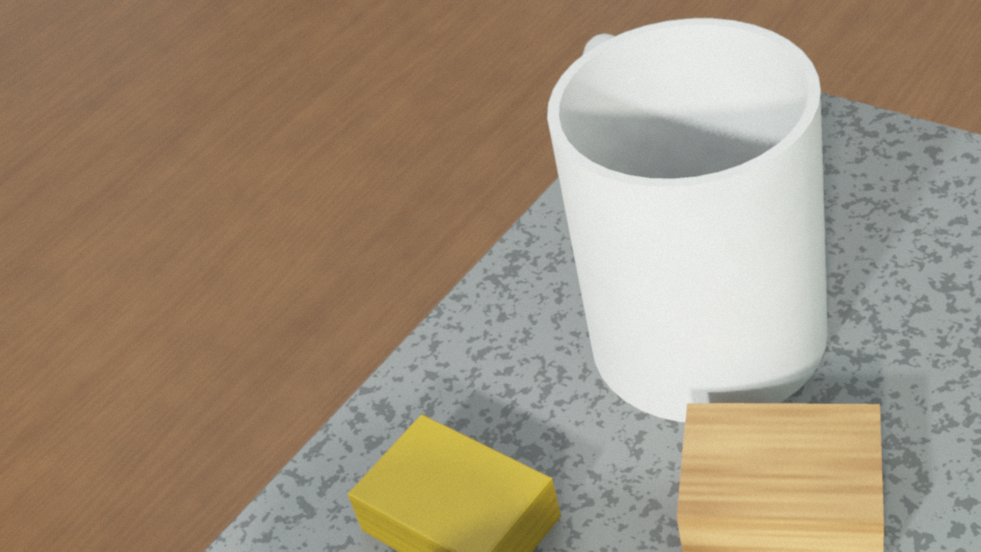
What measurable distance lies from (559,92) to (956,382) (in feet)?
0.473

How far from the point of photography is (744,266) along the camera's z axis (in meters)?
0.389

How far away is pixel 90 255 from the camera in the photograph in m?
1.841

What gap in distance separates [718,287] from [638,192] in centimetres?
3.9

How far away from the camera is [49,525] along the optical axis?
1529mm

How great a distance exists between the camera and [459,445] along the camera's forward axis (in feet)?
1.370

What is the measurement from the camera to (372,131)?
1922 mm

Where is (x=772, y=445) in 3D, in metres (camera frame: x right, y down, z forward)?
(0.076, 0.046, 0.394)

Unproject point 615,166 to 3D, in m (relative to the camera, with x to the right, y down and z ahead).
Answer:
(0.038, -0.033, 0.444)

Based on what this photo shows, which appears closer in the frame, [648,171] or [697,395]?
[697,395]

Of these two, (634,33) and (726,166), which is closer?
(634,33)

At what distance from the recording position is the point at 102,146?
2010 mm

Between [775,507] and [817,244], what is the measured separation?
7.7cm

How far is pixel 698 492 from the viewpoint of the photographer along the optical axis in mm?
387

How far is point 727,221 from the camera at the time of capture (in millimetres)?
377

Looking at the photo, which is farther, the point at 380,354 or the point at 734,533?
the point at 380,354

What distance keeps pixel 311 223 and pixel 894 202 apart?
1.372 metres

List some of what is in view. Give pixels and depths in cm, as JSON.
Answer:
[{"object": "block", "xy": [781, 478], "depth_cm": 38.6}]
